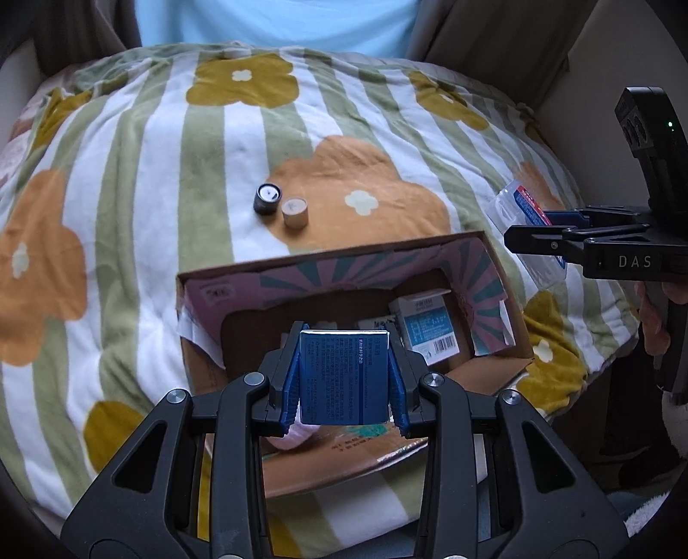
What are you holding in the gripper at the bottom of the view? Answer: I am holding a small blue box between my gripper's jaws.
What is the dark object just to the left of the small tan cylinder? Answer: A small black cylinder
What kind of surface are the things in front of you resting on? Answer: They are on a bed covered with a striped, floral blanket.
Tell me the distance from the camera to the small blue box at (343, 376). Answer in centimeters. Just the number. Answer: 9.8
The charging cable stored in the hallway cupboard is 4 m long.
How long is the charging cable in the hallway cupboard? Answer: The charging cable is 4 m long.
